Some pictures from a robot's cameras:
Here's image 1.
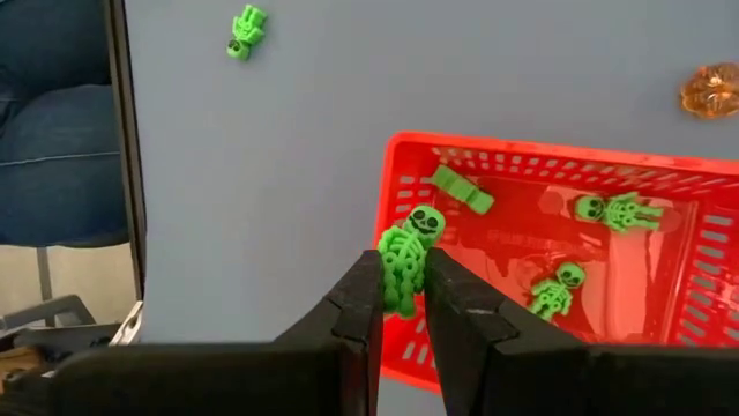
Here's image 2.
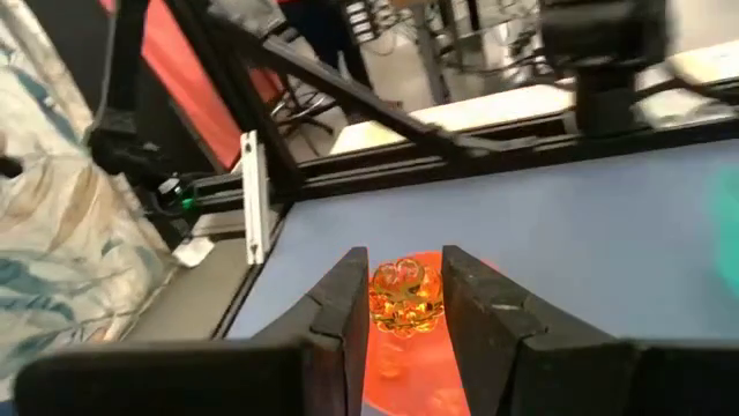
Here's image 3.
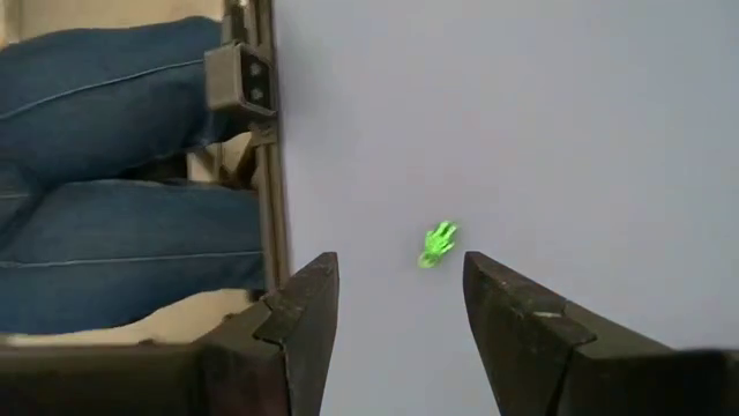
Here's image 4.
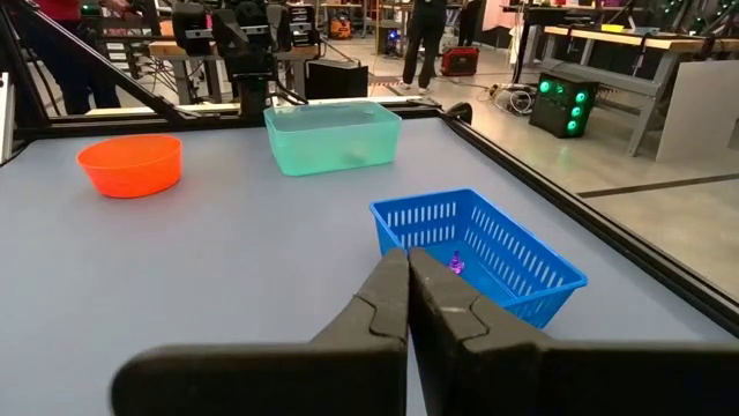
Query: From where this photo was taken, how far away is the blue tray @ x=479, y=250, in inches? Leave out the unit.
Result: 13.9
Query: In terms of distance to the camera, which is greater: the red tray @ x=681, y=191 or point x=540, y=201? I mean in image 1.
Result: point x=540, y=201
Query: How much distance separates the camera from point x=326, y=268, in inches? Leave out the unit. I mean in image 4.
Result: 13.1
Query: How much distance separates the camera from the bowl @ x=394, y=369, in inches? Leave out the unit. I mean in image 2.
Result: 10.2
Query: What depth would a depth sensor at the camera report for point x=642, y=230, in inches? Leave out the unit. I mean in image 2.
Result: 11.3
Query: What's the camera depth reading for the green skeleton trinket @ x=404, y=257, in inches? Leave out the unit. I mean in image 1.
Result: 4.0
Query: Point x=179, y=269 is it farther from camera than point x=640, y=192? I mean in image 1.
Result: yes
